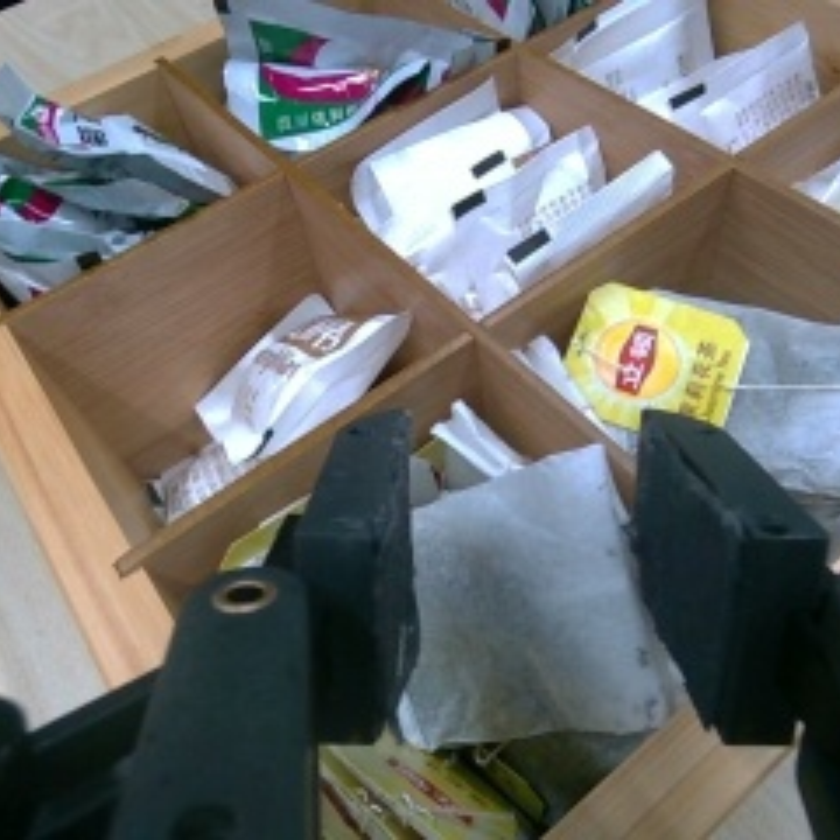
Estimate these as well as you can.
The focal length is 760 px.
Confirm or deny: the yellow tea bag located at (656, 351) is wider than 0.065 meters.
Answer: No
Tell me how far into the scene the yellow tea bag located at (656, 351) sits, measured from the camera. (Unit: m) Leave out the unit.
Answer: 0.146
